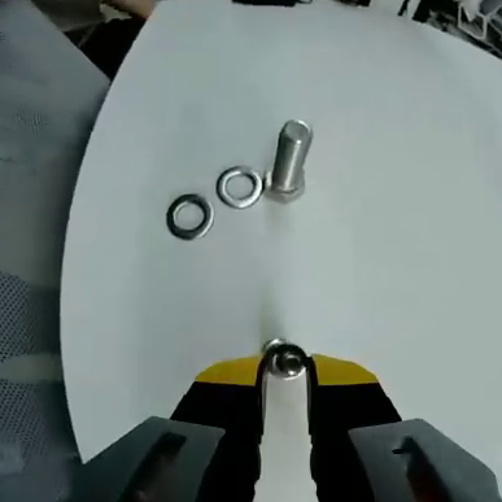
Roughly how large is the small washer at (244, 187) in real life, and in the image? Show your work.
True size ~ 3.5 cm
Edge pixels: (217, 187), (262, 187)
Size in the image = 262 - 217 = 45 px
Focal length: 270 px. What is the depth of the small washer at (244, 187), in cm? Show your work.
Distance from the camera = focal length * true size / size in the image = 270 * 3.5 / 45 = 21.0 cm
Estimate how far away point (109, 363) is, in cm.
15.1
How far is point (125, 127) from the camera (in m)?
0.219
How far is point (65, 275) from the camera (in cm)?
16.7
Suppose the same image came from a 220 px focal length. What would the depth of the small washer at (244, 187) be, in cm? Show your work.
Distance from the camera = focal length * true size / size in the image = 220 * 3.5 / 45 = 17.1 cm
